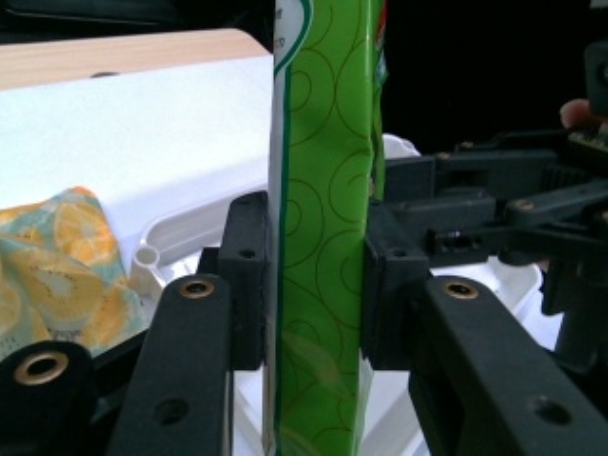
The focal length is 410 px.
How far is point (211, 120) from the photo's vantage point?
0.414 m

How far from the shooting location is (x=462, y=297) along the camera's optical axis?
0.246 feet

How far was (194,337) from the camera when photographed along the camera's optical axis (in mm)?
62

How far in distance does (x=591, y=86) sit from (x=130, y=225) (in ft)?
0.927

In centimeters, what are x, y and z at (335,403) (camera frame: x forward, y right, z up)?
(8.8, 0.7, -3.8)

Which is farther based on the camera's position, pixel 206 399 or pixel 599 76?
pixel 599 76

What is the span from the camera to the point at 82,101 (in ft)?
1.179

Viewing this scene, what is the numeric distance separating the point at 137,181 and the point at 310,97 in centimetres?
28.2

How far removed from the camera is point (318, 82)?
0.272 feet

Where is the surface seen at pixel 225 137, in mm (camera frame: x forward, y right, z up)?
(405, -79, 90)

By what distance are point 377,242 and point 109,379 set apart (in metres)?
0.055

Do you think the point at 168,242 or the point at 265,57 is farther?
the point at 265,57

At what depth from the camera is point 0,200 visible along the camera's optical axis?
0.890ft

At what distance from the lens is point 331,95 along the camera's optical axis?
3.26 inches

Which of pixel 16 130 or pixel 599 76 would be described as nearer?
pixel 599 76

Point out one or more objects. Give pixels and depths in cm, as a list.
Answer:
- bag (327, 190): 8.4 cm

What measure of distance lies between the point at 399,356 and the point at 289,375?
0.077 feet

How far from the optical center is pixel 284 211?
0.086m
